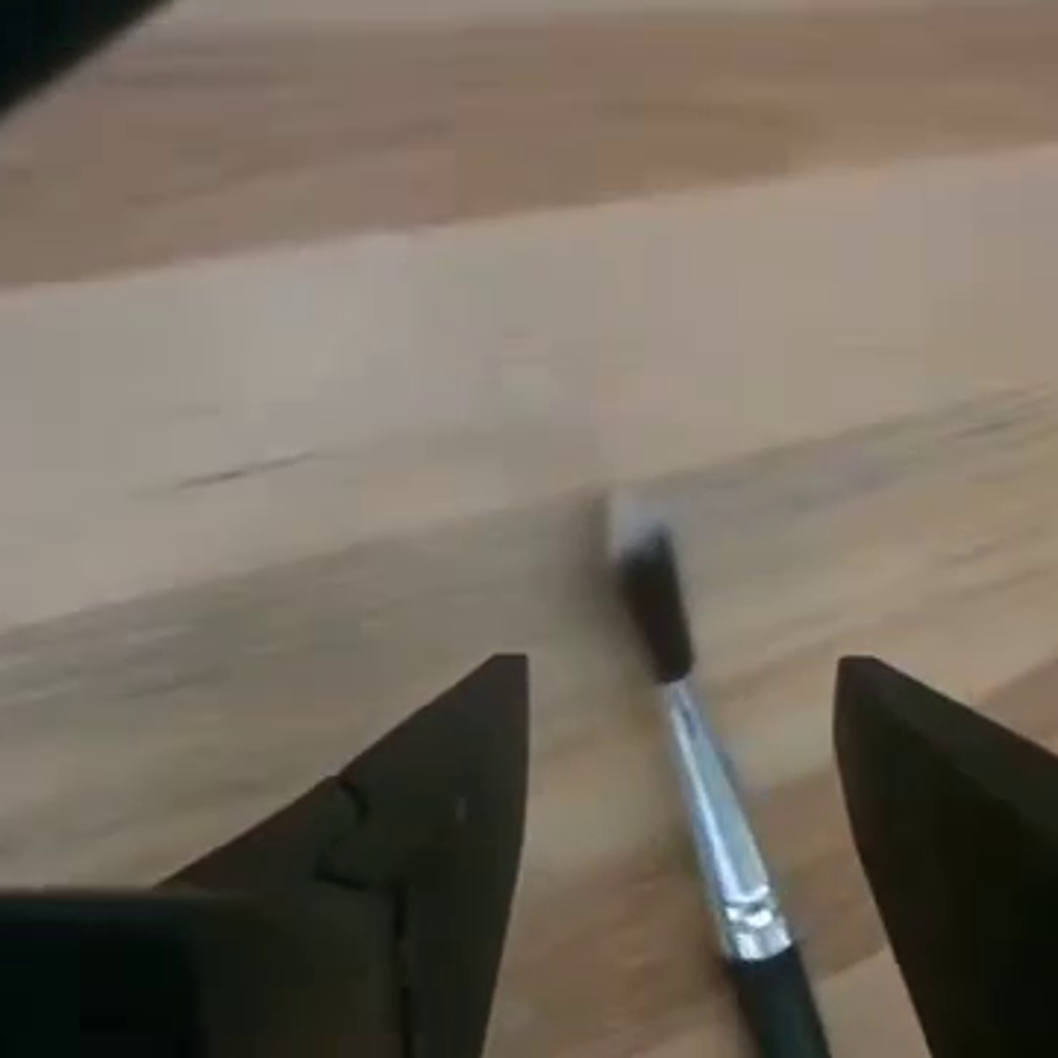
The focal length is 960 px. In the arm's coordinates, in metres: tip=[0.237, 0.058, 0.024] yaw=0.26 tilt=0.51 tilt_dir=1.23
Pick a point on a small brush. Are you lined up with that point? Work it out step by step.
Small brush: at (692, 771)
Spot straight below the gripper: (592, 679)
Gap right in the picture ≈ 0.014 m
Gap up in the picture ≈ -0.014 m
Picture right, in the arm's axes = (cos(yaw), sin(yaw)) = (cos(0.26), sin(0.26)) = (0.966, 0.257)
Picture up, in the arm's axes = (-sin(yaw), cos(yaw)) = (-0.257, 0.966)
Move = gap right × picture right + gap up × picture up = 0.014 × (0.966, 0.257) + (-0.014) × (-0.257, 0.966) = (0.017, -0.010) m
Target = tip + move = (0.237, 0.058) + (0.017, -0.010) = (0.254, 0.048) m
Distance to move = √(0.017² + (-0.010)²) = 0.01972 m
Lined up (within 0.02 m)? 0.01972 < 0.02, so yes
